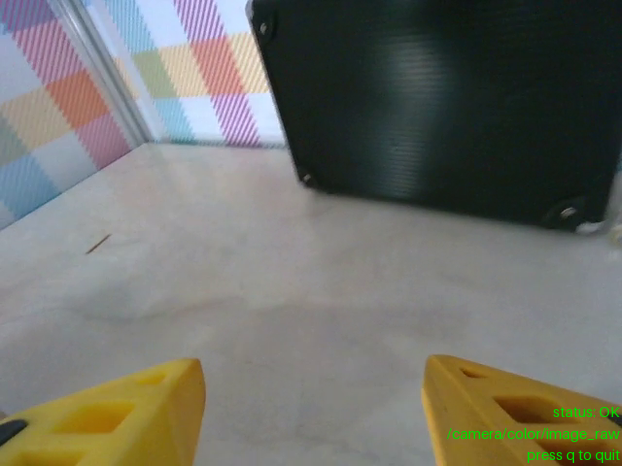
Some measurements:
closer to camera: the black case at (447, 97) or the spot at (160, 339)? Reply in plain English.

Closer: the black case at (447, 97)

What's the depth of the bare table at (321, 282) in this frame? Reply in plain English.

I'd say 34.3 centimeters.

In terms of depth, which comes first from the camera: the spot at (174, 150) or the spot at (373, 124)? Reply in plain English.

The spot at (373, 124) is closer to the camera.

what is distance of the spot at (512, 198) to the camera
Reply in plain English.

I'd say 31.3 centimeters.

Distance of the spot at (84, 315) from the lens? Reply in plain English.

Roughly 39.3 centimeters from the viewpoint.

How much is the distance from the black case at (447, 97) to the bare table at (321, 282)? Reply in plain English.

It's about 18.2 centimeters.

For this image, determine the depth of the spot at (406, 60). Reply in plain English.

That's 28.6 centimeters.

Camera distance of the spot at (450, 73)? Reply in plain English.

It's 27.4 centimeters away.

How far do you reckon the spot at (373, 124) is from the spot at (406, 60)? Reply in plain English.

That's roughly 6.6 centimeters.

